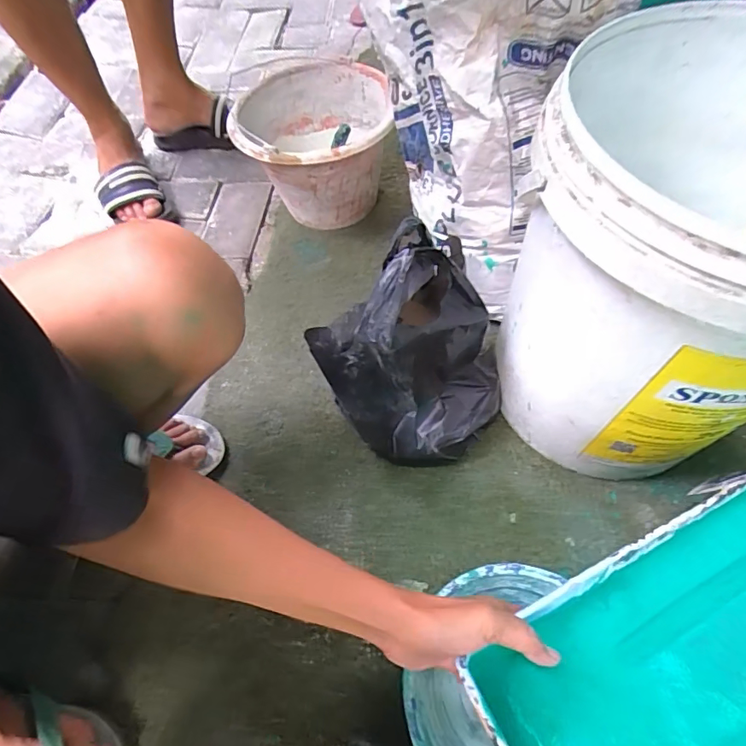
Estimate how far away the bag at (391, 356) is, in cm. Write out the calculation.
Opposite edges: (475, 290), (353, 427)
Physical span ~ 19.4 cm
Span in pixels = sqrt((475 - 353)**2 + (427 - 290)**2) = 183 px
Focal length ~ 480 px
Depth = focal length * physical span / span in pixels = 480 * 19.4 / 183 = 50.9 cm
